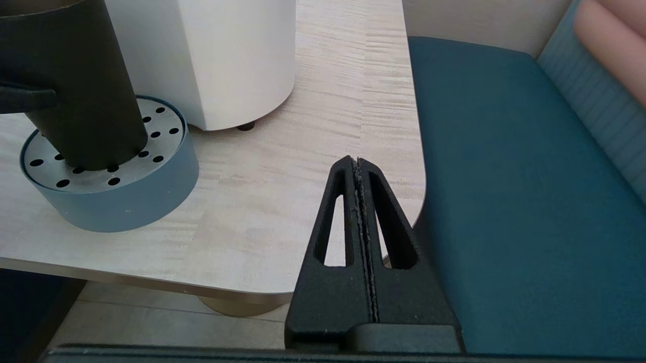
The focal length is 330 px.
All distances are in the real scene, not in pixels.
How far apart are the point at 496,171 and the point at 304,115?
600 millimetres

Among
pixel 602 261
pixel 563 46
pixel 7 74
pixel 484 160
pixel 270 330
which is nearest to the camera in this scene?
pixel 7 74

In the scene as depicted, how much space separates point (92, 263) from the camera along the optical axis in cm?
23.4

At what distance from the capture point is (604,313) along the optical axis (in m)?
0.560

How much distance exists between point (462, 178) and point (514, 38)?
32.81 inches

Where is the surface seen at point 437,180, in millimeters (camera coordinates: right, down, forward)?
(262, -8, 750)

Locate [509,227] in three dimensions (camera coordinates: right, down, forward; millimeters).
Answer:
(388, 91, 672)

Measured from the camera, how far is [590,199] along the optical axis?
737 mm

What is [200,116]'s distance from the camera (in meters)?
0.313

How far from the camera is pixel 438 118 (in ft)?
2.973

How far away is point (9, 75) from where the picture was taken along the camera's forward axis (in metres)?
0.185

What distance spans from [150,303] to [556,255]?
3.482ft

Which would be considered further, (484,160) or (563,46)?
(563,46)

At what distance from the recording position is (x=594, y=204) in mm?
729

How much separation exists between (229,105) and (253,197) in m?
0.098

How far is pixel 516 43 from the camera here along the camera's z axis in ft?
4.094

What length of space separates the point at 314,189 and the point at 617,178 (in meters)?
0.879

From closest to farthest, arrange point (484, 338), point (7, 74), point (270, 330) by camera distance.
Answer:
1. point (7, 74)
2. point (484, 338)
3. point (270, 330)

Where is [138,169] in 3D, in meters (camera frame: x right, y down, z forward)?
(-0.142, -0.011, 0.246)

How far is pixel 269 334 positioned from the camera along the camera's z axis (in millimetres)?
916

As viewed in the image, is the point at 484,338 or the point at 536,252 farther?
the point at 536,252

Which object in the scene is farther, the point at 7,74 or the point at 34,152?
the point at 34,152

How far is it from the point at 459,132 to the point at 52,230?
86.0 cm
